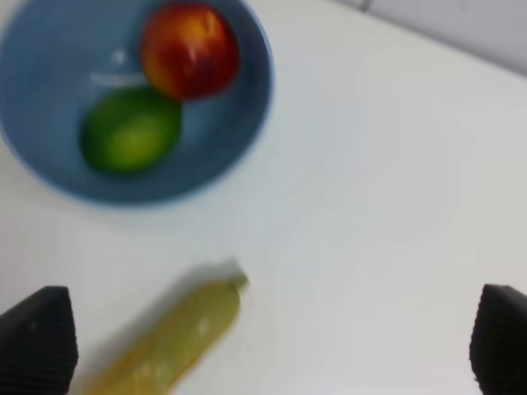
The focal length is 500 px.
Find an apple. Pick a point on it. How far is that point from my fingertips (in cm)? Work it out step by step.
Where the fingertips would meet: at (275, 322), depth ≈ 12.0 cm
Apple: at (189, 45), depth ≈ 37.9 cm
Ahead = object depth - fingertip depth = 37.9 - 12.0 = 25.9 cm
Right of the fingertips ≈ -5.9 cm
Down from the fingertips ≈ -14.5 cm
Total distance = sqrt(ahead^2 + right^2 + down^2) = sqrt(25.9^2 + (-5.9)^2 + (-14.5)^2) = 30.3 cm
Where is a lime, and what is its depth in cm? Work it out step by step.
Position in the image: (130, 132)
Opposite edges: (82, 131), (180, 131)
Size in the image = 180 - 82 = 98 px
Actual size ≈ 7.8 cm
Depth = focal length * actual size / size in the image = 500 * 7.8 / 98 = 39.8 cm
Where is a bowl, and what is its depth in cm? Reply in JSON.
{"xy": [70, 53], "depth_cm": 40.8}
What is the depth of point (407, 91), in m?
0.478
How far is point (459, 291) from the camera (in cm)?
45.7
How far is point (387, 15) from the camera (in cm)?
48.4
